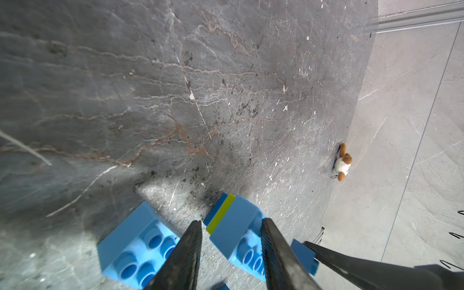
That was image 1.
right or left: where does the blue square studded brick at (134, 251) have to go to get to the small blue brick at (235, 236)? right
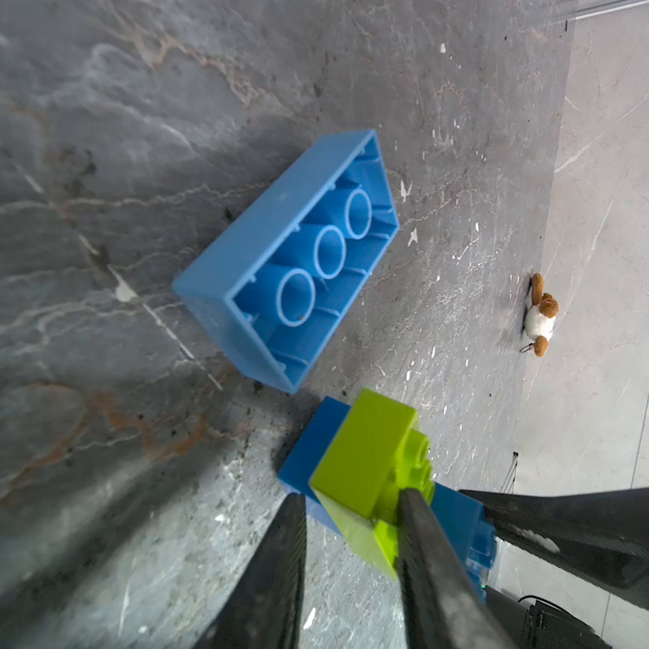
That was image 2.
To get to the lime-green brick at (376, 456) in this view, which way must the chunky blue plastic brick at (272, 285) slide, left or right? right
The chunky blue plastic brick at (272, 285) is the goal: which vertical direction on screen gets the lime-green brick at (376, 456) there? up
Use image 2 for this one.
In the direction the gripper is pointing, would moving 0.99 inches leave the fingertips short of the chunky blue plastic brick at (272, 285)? nope
